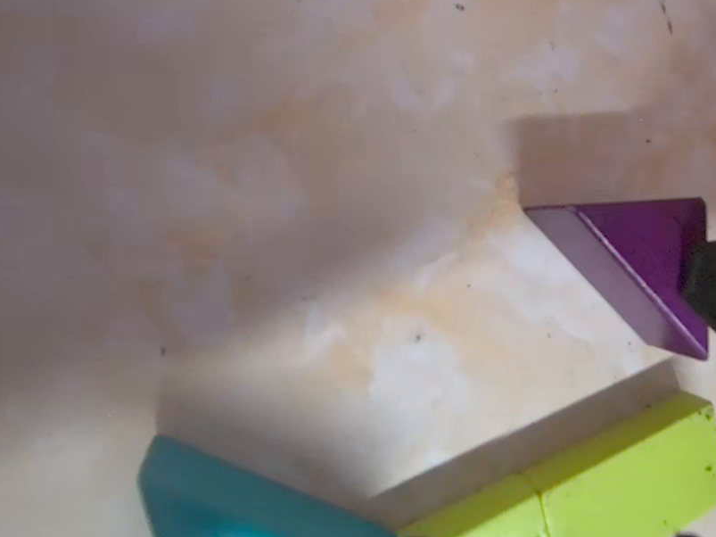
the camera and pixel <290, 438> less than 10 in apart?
yep
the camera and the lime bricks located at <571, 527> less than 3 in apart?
nope
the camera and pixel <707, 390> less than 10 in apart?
yep
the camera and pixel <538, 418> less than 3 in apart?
nope
